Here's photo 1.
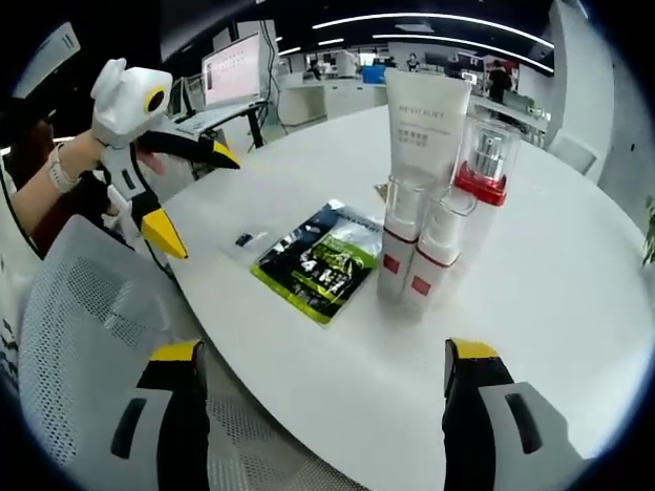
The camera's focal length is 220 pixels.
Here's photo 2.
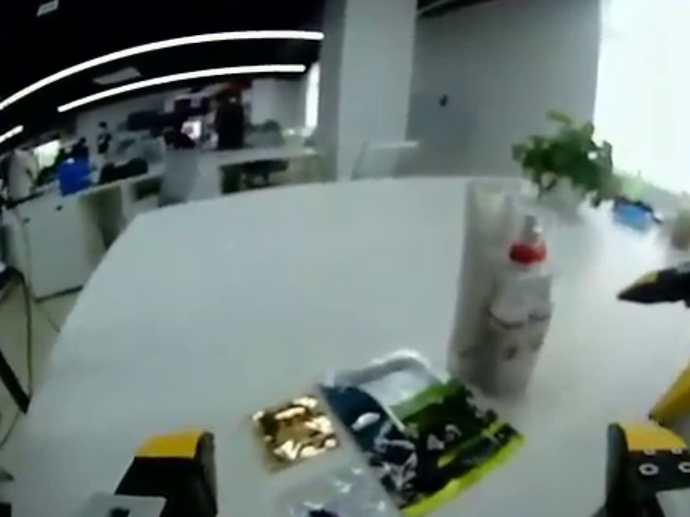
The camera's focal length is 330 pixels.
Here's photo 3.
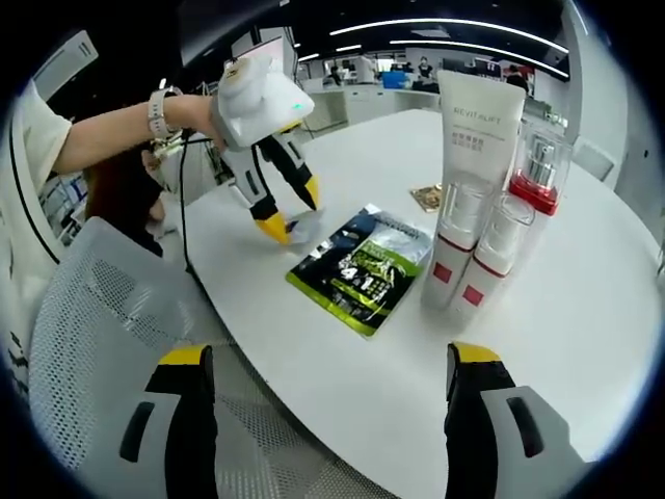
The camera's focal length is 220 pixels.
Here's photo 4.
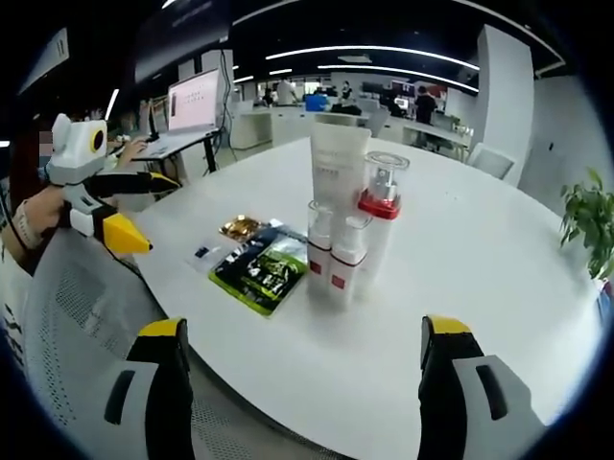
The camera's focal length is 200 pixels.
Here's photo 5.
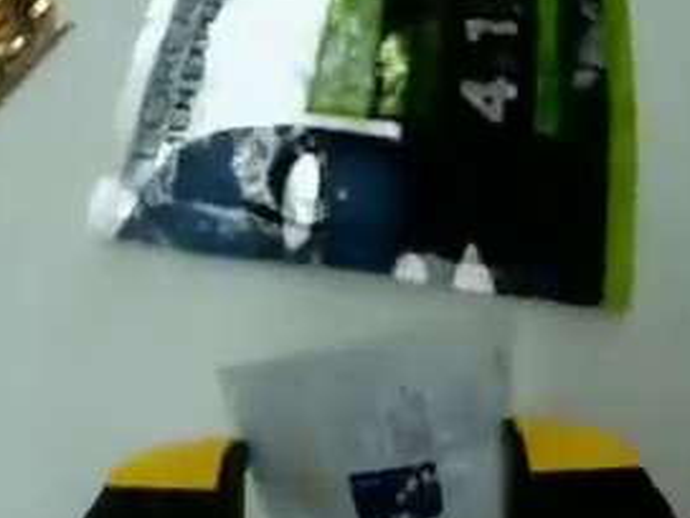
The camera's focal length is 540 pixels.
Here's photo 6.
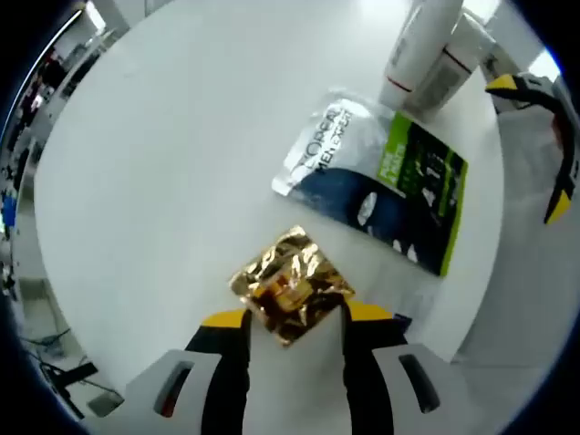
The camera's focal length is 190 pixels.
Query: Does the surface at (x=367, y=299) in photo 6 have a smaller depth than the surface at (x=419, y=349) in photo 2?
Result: Yes.
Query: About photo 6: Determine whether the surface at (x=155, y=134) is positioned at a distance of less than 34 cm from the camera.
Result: Yes.
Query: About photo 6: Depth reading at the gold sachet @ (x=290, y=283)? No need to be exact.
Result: 12 cm.
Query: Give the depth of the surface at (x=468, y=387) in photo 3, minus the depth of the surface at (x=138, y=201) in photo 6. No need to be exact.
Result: -7 cm.
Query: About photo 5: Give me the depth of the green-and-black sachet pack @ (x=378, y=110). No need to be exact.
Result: 15 cm.
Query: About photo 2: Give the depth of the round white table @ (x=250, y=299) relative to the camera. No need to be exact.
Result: 44 cm.
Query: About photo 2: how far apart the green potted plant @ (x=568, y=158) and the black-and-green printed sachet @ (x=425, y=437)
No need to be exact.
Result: 97 cm.
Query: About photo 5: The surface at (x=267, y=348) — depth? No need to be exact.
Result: 15 cm.
